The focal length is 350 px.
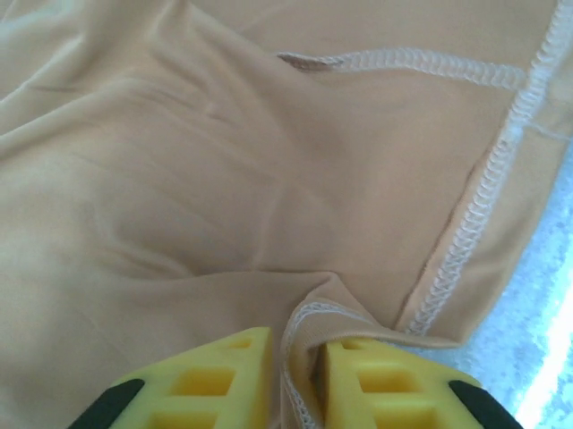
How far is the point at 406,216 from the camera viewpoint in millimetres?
112

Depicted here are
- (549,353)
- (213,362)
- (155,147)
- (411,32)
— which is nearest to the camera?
(213,362)

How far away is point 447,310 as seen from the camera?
0.106 m

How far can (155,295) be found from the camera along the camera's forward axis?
0.131 meters

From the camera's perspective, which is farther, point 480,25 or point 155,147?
point 155,147

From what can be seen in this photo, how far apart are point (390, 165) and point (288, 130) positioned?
38mm

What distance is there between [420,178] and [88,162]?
0.427ft

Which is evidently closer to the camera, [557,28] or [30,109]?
[557,28]

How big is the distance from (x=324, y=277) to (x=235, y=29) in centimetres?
10.1

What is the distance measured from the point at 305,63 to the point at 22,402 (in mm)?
171

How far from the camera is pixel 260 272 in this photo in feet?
0.392

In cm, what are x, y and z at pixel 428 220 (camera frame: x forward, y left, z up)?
(11.0, -4.3, -0.2)

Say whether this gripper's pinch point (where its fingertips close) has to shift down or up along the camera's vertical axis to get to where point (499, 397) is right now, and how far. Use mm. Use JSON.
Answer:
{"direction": "down", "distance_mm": 17}

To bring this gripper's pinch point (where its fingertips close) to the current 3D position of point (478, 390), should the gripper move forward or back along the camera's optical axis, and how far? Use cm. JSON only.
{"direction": "back", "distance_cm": 3.2}

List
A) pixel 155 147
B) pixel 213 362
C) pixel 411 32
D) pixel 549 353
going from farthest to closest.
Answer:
1. pixel 155 147
2. pixel 411 32
3. pixel 549 353
4. pixel 213 362

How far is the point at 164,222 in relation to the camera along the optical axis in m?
0.135

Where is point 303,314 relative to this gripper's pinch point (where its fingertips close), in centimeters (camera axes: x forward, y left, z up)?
(0.2, -0.2, 0.8)

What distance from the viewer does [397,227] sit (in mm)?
112

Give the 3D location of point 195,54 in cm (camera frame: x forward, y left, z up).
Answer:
(13.9, 3.8, 6.4)

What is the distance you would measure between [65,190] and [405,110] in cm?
13.5

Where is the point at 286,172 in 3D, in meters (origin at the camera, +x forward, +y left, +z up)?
(0.125, 0.002, 0.015)

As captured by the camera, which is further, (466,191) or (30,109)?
(30,109)

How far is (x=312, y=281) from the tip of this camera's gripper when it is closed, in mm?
26

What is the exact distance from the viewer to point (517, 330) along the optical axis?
100 mm

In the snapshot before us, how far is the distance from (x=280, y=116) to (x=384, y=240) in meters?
0.057

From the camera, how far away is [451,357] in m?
0.104

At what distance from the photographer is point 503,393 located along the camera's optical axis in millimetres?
99
